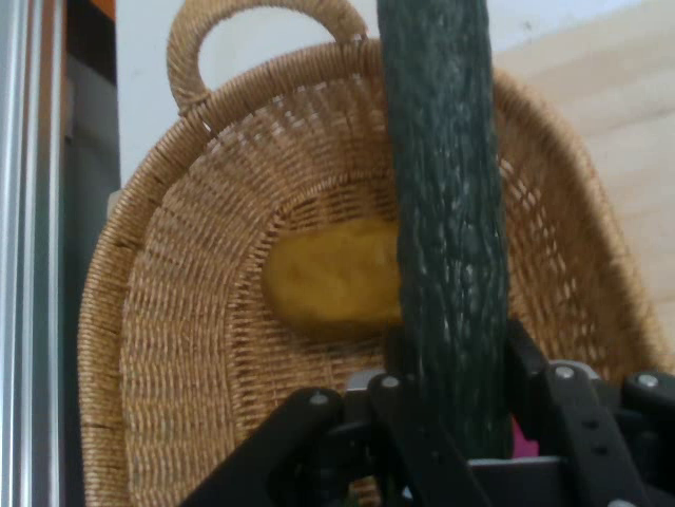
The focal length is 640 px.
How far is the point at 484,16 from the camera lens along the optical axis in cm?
17.4

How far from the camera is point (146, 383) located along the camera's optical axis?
345 mm

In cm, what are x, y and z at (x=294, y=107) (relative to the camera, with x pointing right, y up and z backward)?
(-2.4, 8.1, -35.3)

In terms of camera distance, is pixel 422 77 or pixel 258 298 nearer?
pixel 422 77

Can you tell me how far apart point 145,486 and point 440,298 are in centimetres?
22.9

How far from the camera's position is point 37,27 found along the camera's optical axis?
666 millimetres

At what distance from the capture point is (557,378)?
0.441 ft

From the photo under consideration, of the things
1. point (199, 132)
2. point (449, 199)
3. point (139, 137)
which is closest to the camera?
point (449, 199)

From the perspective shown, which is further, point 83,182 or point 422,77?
point 83,182

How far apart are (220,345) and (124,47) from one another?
248 mm

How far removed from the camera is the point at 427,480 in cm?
9.9

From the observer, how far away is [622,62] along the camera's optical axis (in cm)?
34.1

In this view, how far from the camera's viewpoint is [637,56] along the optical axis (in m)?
0.339

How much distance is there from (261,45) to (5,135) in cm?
32.2

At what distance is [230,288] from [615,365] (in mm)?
213

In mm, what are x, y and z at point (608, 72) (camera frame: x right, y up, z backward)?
(143, 96, -343)

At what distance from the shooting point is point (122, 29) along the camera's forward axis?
0.482m

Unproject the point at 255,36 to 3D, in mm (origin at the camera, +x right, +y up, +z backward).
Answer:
(-56, 146, -434)

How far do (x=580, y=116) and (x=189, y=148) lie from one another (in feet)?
0.695

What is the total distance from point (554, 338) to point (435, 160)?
0.172m

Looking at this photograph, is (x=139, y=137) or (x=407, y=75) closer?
(x=407, y=75)

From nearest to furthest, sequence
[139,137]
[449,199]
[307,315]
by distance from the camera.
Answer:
[449,199] < [307,315] < [139,137]

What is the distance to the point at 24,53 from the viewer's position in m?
0.647
